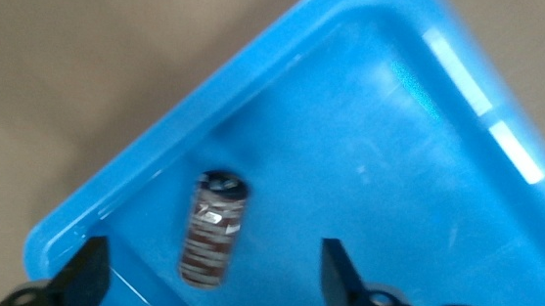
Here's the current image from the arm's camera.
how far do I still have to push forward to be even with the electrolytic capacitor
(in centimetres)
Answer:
4.0
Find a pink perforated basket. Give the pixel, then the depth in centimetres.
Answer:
not in frame
